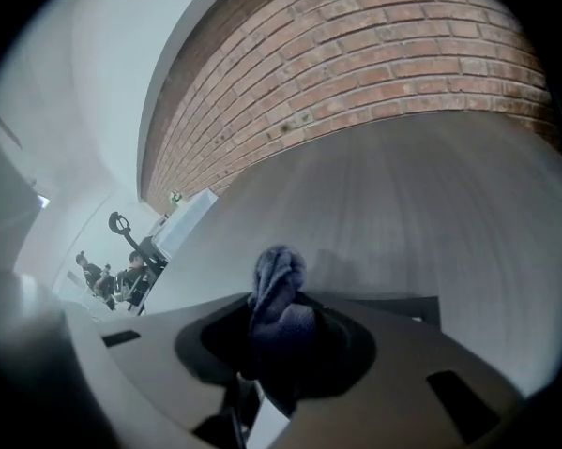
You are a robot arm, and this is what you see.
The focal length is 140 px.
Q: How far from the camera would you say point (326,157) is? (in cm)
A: roughly 35.9 cm
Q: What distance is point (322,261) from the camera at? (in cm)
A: roughly 17.2 cm
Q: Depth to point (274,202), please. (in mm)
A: roughly 329 mm
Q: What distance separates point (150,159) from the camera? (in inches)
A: roughly 43.1 in
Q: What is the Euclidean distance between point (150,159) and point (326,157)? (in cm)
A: roughly 176.3 cm
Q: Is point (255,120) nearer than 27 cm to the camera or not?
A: no
